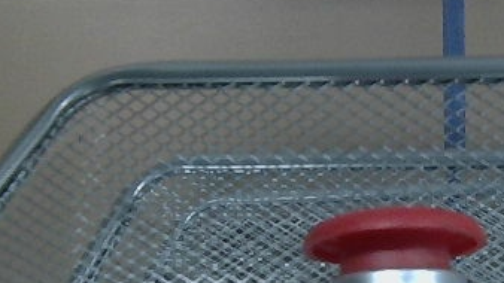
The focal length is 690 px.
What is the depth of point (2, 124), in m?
0.327
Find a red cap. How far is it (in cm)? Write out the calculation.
Pixel: (383, 239)
Edges: (304, 243), (484, 235)
Span in the image = √((484 − 304)² + (243 − 235)²) = 180 px
True span ≈ 4.5 cm
Depth = focal length × true span ÷ span in the image = 690 × 4.5 ÷ 180 = 17.2 cm
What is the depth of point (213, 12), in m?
0.321
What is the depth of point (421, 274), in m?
0.162
